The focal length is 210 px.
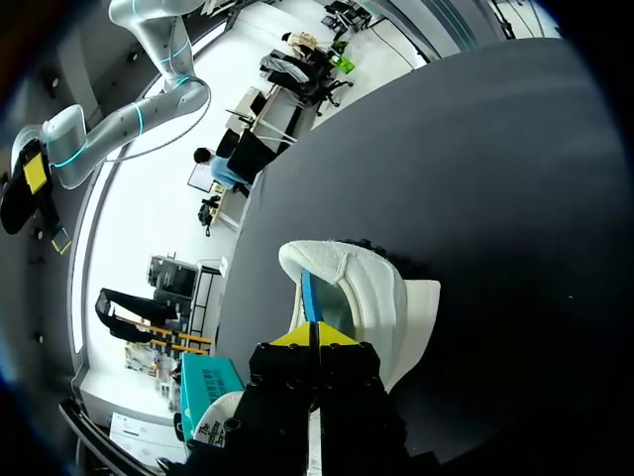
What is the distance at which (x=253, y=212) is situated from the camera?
2.278 feet

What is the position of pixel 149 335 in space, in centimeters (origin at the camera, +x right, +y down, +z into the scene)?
(-177.0, 98.5, 154.1)

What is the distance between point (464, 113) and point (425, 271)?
0.18m

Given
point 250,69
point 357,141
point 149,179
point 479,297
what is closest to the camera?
point 479,297

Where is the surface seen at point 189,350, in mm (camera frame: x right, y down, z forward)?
(-1512, 1292, 1949)

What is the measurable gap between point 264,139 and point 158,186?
1.70 m

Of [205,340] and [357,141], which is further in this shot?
[205,340]

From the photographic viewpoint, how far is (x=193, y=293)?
209.8cm

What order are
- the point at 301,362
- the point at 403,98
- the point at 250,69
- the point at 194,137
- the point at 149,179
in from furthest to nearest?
the point at 250,69 → the point at 194,137 → the point at 149,179 → the point at 403,98 → the point at 301,362

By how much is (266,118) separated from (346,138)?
3.51 m

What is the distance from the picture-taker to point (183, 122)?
229.8cm

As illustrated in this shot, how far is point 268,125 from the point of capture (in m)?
2.60

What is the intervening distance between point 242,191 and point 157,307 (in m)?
1.59

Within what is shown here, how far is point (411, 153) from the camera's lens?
214 mm

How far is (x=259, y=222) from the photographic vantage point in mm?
595

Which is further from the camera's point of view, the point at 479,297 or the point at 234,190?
the point at 234,190

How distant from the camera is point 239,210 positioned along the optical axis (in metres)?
2.47

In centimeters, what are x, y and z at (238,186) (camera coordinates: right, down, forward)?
(-86.4, -63.0, 218.3)

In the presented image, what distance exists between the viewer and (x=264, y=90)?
9.717 ft

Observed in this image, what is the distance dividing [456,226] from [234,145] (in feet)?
6.43

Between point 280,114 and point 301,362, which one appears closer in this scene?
point 301,362

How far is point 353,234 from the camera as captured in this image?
260 millimetres

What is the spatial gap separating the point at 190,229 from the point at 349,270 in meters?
2.95
